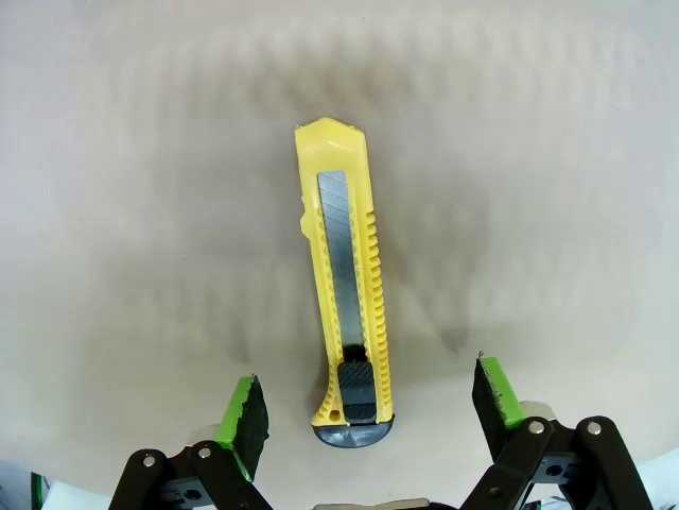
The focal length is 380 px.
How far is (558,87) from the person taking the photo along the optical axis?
0.371 feet

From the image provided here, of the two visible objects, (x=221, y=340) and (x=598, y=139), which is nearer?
(x=598, y=139)

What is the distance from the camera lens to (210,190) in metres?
0.132

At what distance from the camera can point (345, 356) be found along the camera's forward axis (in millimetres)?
148

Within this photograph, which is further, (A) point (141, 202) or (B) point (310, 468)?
(B) point (310, 468)

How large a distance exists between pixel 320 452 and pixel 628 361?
17.3 centimetres

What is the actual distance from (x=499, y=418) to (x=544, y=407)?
0.64 inches

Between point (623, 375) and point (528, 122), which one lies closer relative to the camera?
point (528, 122)

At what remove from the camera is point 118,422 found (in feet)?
0.606

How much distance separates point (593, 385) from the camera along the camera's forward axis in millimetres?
165

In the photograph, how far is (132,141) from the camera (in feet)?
0.409

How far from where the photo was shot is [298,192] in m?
0.131

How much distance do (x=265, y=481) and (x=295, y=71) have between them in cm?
21.1

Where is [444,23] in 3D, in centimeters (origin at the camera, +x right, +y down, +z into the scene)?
(3.5, -7.8, 10.8)

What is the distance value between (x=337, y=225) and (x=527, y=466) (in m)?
0.093

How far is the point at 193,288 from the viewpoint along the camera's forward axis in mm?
147

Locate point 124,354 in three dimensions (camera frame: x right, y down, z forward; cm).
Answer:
(-10.4, 4.6, 16.3)

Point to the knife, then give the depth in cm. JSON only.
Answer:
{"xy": [348, 304], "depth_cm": 13.9}
